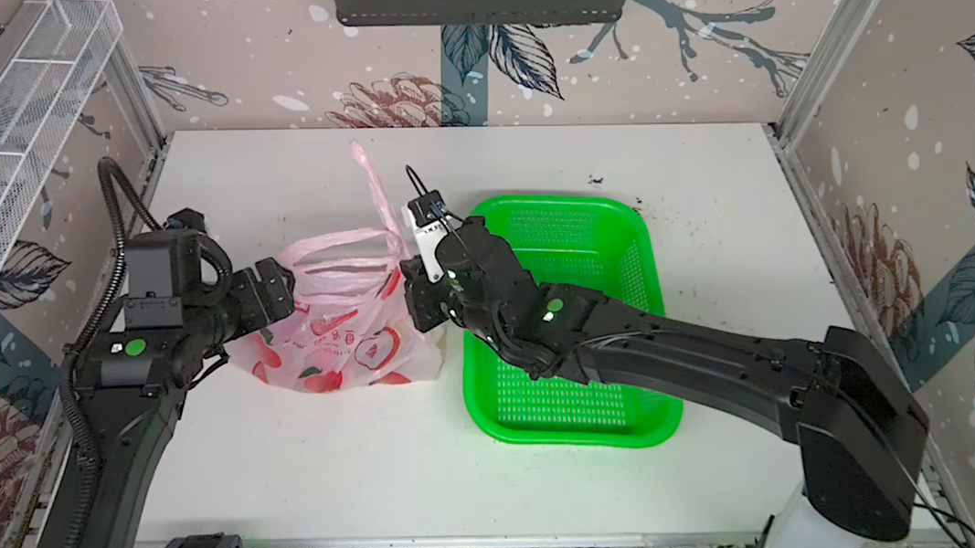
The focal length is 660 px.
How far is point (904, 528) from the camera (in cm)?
44.9
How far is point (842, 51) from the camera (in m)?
1.13
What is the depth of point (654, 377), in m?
0.55
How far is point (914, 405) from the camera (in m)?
0.49
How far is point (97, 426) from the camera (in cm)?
48.4
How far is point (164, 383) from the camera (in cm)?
51.8
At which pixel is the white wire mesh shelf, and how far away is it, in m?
(3, 139), 0.810 m
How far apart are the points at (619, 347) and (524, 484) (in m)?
0.39
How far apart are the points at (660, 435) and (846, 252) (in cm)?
56.6
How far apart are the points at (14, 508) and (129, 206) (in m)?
0.52
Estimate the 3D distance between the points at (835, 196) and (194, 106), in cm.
115.9
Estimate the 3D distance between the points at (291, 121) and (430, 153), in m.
0.27
